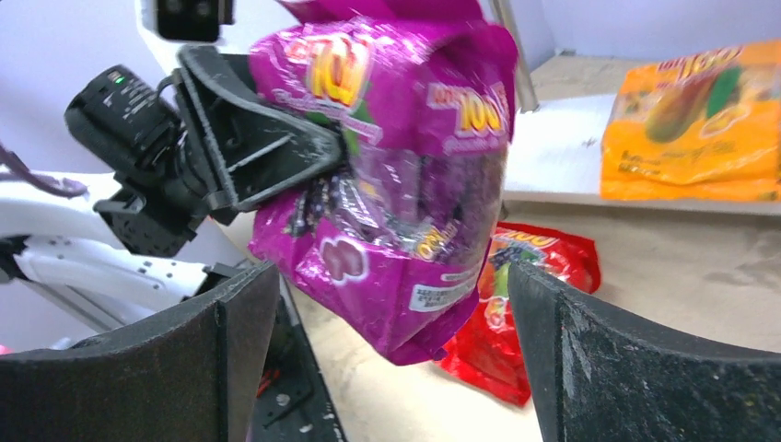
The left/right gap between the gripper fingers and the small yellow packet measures 25 cm right.
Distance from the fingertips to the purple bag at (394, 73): 7 cm.
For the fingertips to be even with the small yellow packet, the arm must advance 19 cm.
